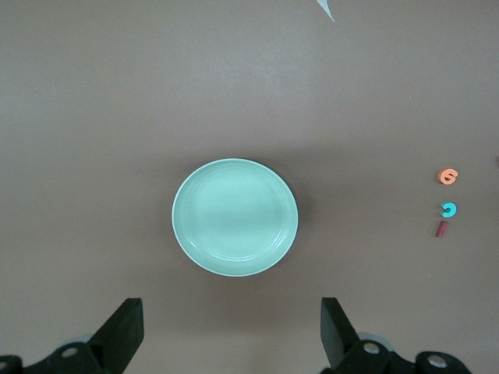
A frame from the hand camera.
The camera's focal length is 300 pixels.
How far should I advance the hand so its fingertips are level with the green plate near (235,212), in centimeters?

around 32.7 cm

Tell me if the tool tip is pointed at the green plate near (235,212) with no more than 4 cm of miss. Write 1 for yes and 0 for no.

1

